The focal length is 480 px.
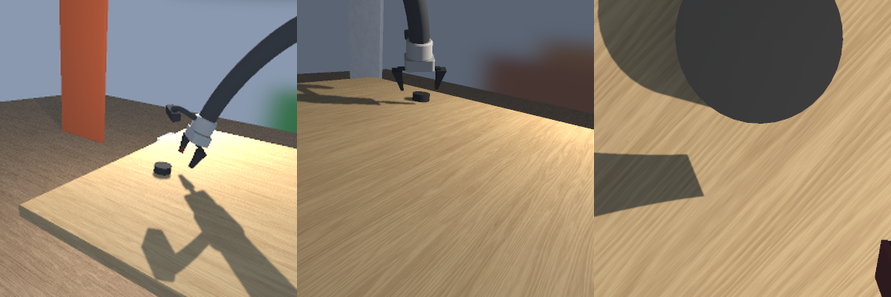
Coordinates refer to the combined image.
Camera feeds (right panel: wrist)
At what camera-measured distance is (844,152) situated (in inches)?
6.96

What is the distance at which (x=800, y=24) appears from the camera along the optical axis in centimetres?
14.5

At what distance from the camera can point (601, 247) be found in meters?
0.17

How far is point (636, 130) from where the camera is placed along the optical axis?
16.7 cm

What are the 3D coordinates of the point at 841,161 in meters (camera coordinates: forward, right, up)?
(0.177, 0.037, -0.005)

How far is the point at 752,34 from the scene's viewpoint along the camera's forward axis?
0.14 metres

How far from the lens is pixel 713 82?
0.477 feet

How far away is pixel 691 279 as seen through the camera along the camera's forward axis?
0.18m

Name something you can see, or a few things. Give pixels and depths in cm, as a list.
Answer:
- cap (759, 54): 14.6 cm

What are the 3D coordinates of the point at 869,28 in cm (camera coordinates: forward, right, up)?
(16.9, 4.5, 4.3)

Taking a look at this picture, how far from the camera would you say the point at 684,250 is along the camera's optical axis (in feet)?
0.58
